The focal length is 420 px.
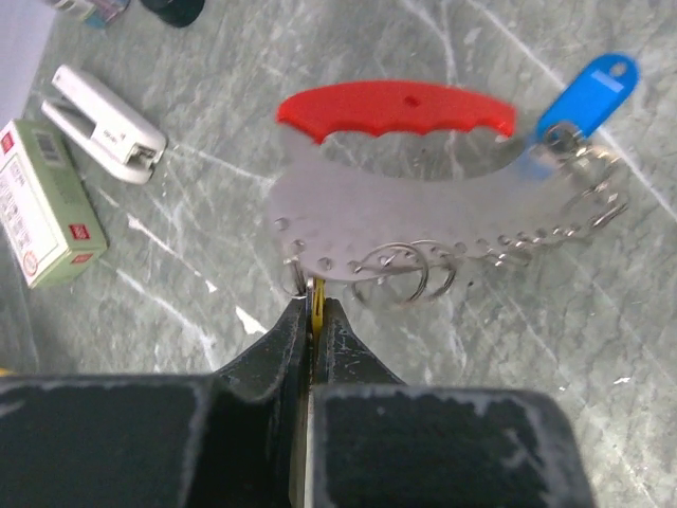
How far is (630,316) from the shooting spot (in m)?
0.18

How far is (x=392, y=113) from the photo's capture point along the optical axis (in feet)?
0.53

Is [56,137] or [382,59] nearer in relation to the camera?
[382,59]

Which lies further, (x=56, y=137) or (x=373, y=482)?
(x=56, y=137)

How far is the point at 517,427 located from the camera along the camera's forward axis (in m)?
0.03

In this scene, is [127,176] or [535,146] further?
[127,176]

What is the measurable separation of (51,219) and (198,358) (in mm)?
141

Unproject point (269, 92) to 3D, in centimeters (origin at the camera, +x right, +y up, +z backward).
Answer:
(-4.2, 10.1, -25.3)

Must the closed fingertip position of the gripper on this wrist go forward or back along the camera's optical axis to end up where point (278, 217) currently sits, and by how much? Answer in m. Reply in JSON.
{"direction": "back", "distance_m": 0.030}

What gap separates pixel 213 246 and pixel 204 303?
0.04 meters

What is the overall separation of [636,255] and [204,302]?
24.2cm

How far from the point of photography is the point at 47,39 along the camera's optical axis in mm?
342

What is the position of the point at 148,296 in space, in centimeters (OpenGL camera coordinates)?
(-13.6, -2.9, -29.7)

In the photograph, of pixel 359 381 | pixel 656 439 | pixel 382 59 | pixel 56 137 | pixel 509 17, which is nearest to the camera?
pixel 359 381

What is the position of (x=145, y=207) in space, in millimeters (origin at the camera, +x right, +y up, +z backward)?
(-138, 35, -297)

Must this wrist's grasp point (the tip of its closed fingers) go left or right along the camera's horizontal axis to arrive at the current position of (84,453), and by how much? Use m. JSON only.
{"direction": "left", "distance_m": 0.021}

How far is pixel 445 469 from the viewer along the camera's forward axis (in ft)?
0.10

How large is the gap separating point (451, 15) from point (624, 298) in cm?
16.0

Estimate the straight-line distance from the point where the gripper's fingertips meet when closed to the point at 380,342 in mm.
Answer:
86

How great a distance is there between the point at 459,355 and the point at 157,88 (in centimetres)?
26.7

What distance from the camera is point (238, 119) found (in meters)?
0.26

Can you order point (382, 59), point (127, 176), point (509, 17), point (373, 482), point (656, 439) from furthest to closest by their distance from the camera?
point (127, 176) → point (382, 59) → point (509, 17) → point (656, 439) → point (373, 482)

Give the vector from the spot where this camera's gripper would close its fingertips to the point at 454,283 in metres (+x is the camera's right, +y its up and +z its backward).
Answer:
(0.058, 0.005, -0.061)

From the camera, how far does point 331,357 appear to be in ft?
0.29

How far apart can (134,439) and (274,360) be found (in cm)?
5.6

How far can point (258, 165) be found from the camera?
0.26 meters

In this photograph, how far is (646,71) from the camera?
0.18 meters
